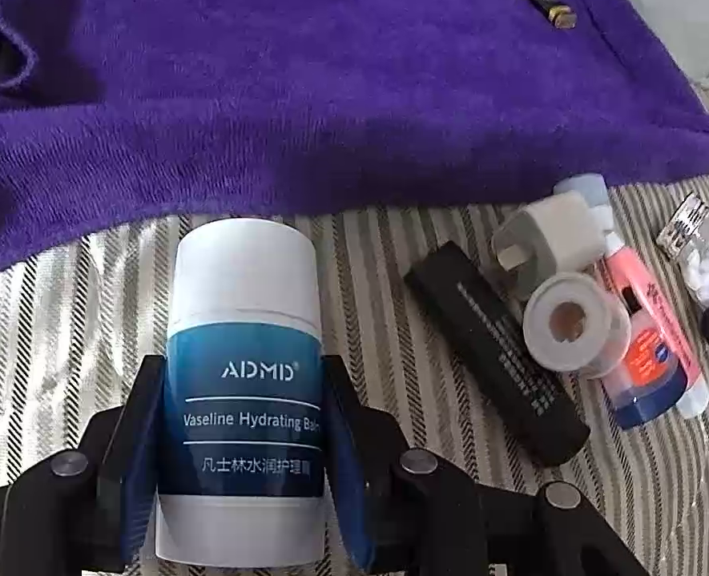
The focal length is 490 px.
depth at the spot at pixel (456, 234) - 16.7 cm
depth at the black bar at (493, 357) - 14.2 cm
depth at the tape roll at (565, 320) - 13.5 cm
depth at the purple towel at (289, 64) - 17.0 cm
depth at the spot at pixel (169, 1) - 16.8 cm
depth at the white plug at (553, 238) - 14.6 cm
